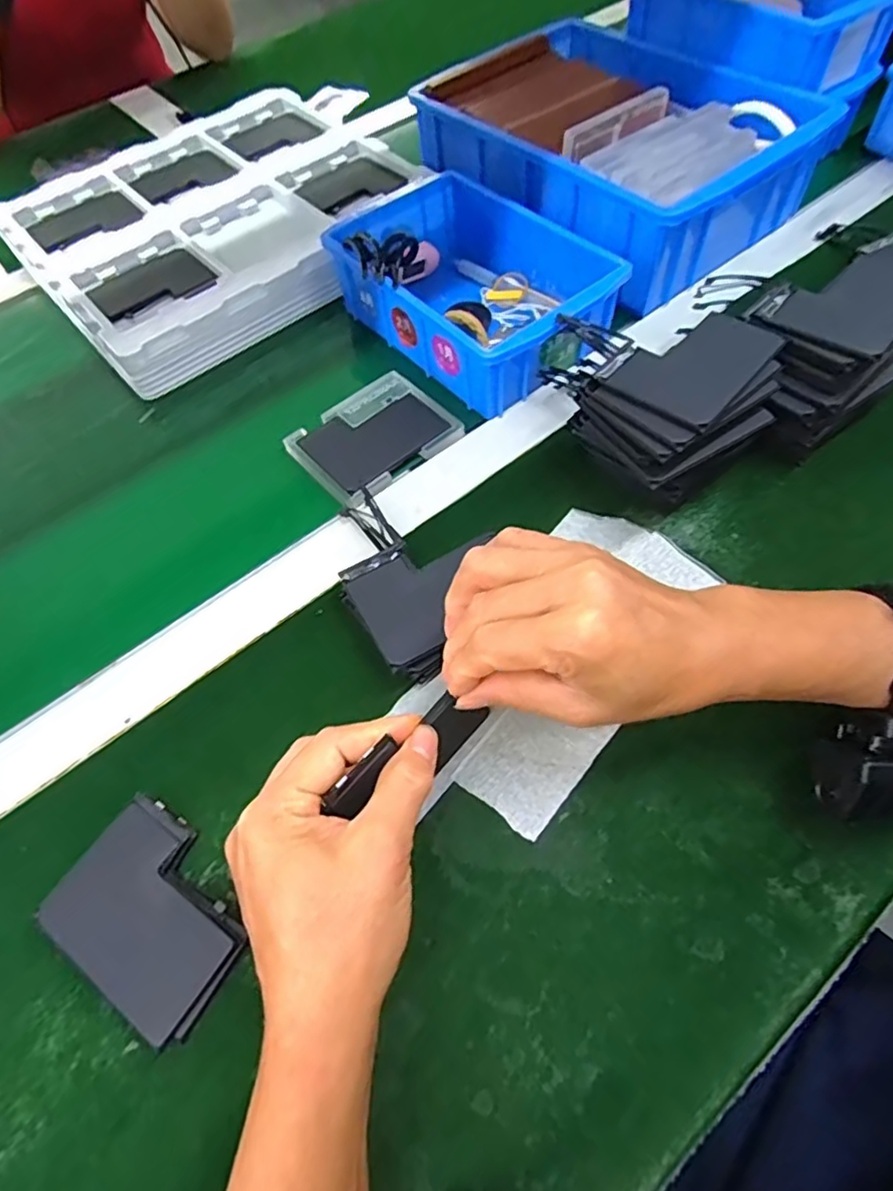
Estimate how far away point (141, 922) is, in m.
0.27
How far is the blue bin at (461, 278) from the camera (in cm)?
46.6
